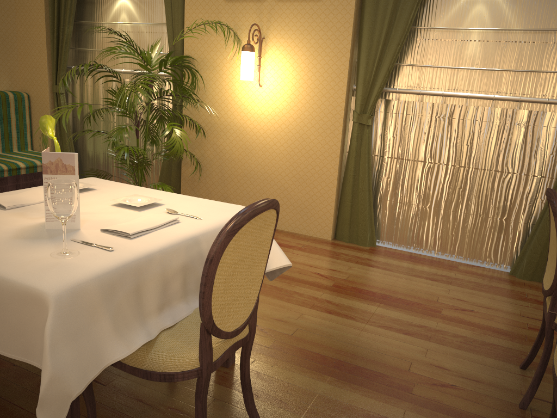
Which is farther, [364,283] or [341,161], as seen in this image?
[341,161]

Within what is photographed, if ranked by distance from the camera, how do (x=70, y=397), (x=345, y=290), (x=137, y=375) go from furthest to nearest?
(x=345, y=290) → (x=137, y=375) → (x=70, y=397)

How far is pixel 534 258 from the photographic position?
3615 millimetres

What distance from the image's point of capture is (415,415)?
2.03 m

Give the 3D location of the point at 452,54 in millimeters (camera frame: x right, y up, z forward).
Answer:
(1369, 1215, 3788)

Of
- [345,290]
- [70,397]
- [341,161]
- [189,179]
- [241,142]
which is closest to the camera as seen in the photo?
[70,397]

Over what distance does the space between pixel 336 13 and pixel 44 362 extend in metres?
3.50

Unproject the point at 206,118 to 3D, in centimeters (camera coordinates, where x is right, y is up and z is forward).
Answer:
(-69, 86, 463)

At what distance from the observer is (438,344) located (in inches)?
104

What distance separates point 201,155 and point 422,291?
8.20 feet

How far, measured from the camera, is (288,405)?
2034mm

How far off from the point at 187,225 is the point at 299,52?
8.80 ft

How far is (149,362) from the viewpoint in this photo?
1.52m

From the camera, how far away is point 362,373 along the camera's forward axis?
2306mm

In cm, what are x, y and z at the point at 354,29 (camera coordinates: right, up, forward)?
(62, 145, 392)

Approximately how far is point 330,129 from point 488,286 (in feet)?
5.74

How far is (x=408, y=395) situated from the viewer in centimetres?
216

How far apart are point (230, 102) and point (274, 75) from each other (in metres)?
0.51

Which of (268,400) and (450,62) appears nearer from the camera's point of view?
(268,400)

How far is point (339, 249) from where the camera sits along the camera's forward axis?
407cm

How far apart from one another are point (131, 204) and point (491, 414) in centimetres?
178

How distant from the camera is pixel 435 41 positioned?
3.82 meters

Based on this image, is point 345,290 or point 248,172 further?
point 248,172
